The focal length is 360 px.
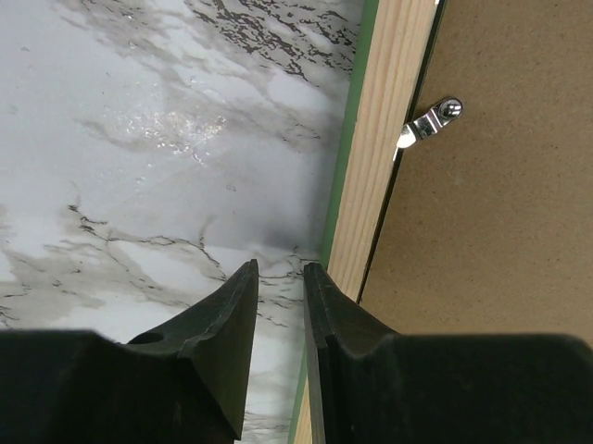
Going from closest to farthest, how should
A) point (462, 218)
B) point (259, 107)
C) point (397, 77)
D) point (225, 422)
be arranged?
point (225, 422) → point (397, 77) → point (259, 107) → point (462, 218)

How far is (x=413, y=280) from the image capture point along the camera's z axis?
17.7 cm

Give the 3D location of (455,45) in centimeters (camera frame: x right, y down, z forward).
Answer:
(5.2, -6.0, 11.9)

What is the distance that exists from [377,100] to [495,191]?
0.073 meters

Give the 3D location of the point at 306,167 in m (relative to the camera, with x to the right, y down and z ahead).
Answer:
(0.003, -0.023, 0.141)

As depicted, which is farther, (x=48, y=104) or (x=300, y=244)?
(x=300, y=244)

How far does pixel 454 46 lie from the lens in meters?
0.119

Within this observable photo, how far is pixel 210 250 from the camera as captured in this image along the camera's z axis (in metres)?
0.162

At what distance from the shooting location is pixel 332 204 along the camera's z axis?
14.6 centimetres

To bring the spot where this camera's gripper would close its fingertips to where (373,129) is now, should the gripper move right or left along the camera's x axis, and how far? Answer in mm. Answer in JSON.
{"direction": "right", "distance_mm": 30}

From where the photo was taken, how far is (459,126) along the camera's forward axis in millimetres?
135

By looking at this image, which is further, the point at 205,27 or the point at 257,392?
the point at 257,392

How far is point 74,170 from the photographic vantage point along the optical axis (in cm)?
13.9

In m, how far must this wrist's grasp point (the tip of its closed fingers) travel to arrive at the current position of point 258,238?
0.020

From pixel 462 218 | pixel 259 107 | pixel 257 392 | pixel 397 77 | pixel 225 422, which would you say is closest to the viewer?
pixel 225 422

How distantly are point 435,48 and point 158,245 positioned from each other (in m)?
0.133

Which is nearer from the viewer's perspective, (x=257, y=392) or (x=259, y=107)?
(x=259, y=107)

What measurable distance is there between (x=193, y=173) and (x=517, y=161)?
12.8cm

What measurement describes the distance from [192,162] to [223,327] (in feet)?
0.255

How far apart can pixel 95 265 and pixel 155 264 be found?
0.089 feet

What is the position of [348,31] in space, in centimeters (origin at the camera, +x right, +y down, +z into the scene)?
(1.6, -6.2, 11.5)

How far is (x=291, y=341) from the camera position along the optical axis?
0.198 meters

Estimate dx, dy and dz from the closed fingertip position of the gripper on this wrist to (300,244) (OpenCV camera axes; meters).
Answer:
(0.007, -0.011, 0.012)

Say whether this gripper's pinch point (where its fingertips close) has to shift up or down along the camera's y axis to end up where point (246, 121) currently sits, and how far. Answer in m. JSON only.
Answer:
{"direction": "up", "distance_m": 0.056}

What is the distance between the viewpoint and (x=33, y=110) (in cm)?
12.6

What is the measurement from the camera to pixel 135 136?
0.433 feet
